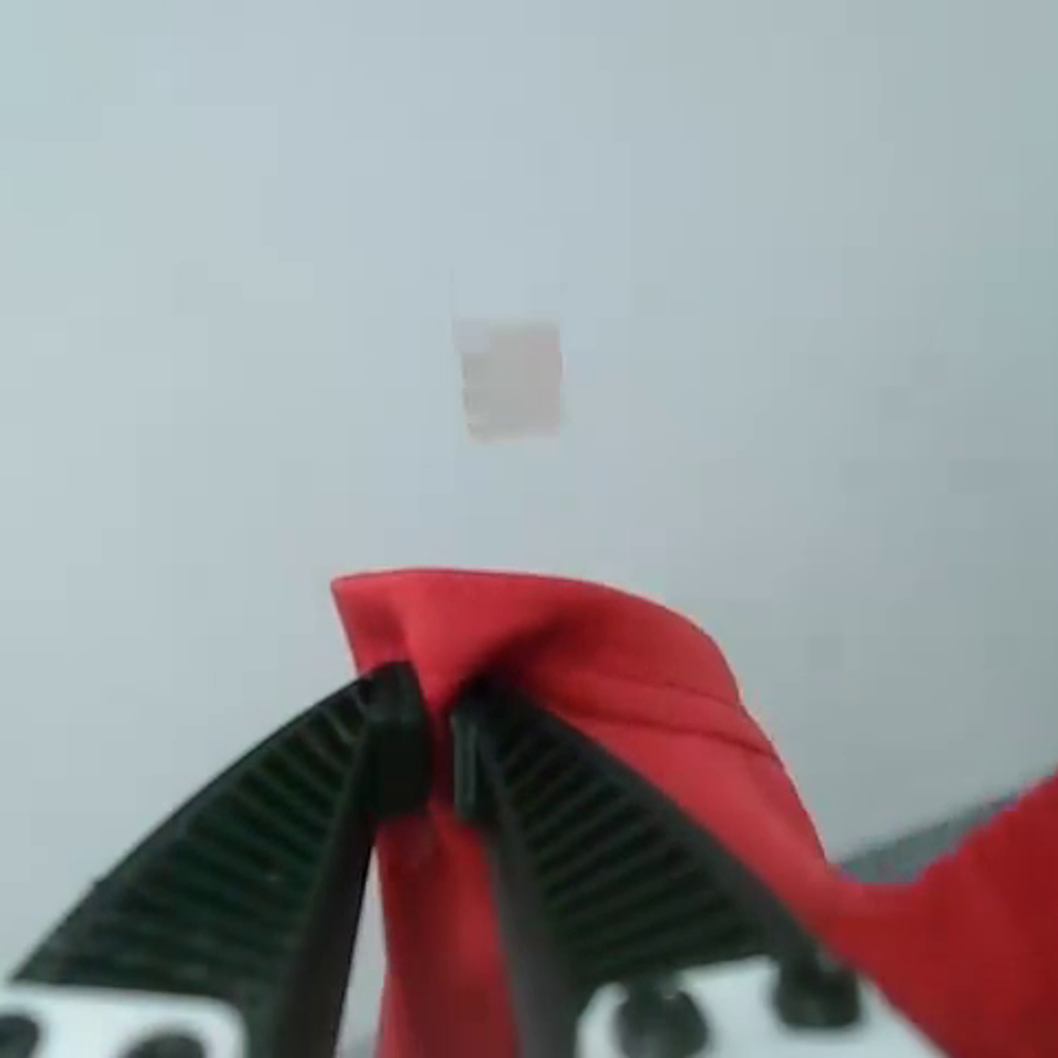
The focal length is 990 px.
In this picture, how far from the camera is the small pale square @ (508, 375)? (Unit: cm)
58.3 cm
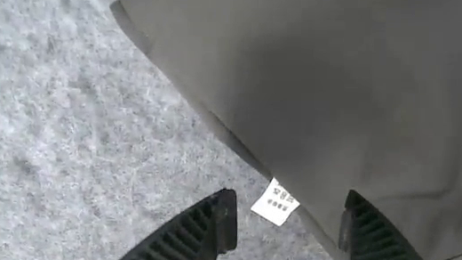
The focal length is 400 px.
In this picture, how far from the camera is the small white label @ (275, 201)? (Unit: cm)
13.9 cm
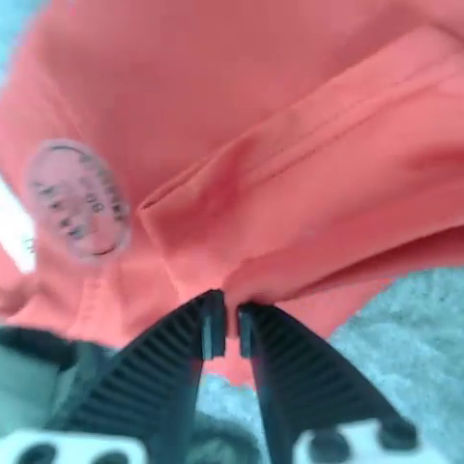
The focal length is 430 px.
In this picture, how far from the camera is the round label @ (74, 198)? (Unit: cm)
12.8 cm
